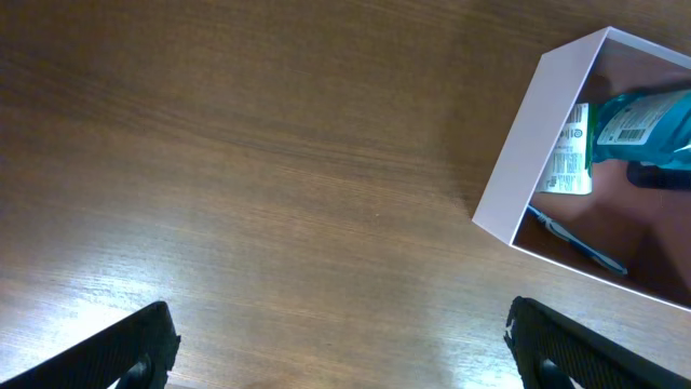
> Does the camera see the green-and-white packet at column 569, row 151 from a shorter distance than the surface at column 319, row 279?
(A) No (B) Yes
B
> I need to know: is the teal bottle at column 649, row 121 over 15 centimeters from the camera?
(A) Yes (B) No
A
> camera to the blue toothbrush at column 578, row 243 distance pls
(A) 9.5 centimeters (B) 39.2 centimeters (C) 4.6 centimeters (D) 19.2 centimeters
B
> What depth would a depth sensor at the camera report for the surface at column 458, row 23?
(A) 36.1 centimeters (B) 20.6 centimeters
A
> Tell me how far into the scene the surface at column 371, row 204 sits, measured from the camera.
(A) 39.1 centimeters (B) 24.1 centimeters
A
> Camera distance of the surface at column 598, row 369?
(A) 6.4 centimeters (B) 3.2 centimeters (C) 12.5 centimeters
A
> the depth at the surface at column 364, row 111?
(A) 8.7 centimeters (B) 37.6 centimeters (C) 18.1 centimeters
B
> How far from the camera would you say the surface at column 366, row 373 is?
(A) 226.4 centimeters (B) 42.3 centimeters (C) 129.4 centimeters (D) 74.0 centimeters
B
